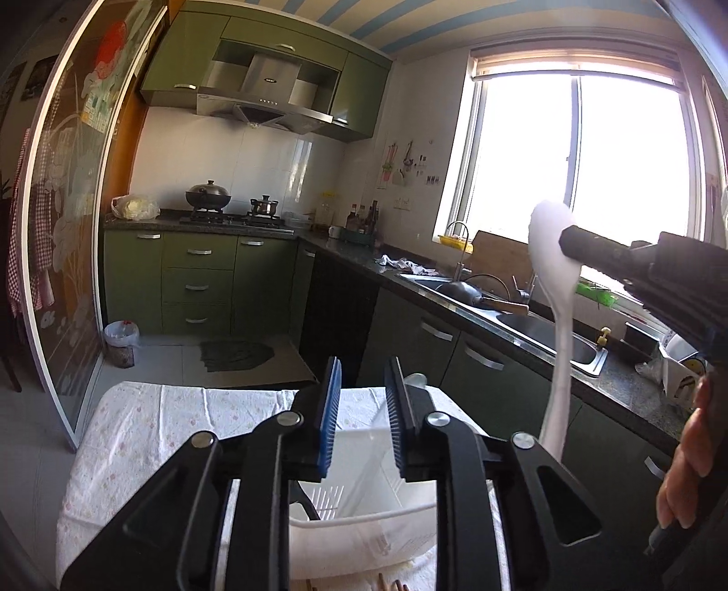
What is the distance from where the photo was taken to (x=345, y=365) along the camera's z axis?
1293mm

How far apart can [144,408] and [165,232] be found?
4.556ft

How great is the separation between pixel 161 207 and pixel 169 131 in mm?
592

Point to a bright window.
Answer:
[583,155]

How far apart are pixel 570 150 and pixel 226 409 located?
5.244 feet

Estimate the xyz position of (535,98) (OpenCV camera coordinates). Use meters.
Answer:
(0.967, -1.110, 1.034)

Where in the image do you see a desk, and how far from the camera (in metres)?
(150, 437), 0.238 metres

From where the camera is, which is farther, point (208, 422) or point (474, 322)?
point (474, 322)

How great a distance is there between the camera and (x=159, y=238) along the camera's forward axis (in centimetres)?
126.0

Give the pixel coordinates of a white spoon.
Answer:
[558, 318]

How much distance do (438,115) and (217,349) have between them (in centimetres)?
210.4

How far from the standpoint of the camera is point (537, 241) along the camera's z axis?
13.0 cm

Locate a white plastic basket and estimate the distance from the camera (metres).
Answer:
(364, 523), 0.103 metres

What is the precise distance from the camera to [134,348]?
3.950 ft

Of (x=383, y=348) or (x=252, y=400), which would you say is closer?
(x=252, y=400)

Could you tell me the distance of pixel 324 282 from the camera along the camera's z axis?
1450 millimetres

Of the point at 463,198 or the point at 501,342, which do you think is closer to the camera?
the point at 501,342

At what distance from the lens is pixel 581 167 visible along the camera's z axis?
927 mm

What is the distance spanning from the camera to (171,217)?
146.9 centimetres

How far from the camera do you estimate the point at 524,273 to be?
41.66 inches

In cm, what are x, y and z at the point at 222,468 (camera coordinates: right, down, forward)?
(-4.0, 4.9, 6.2)
